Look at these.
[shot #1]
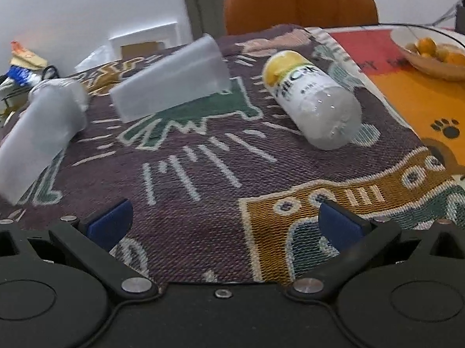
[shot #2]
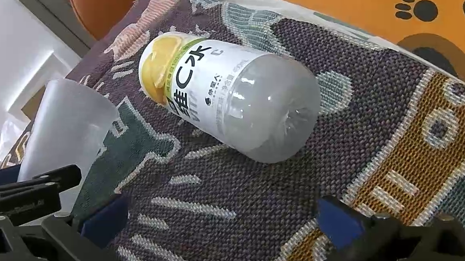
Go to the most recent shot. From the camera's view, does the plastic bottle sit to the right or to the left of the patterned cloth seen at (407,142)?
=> left
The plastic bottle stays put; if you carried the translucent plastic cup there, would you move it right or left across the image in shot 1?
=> right
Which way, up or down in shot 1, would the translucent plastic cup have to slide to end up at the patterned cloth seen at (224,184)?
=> down
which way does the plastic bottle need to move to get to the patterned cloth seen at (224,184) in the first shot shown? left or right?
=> left
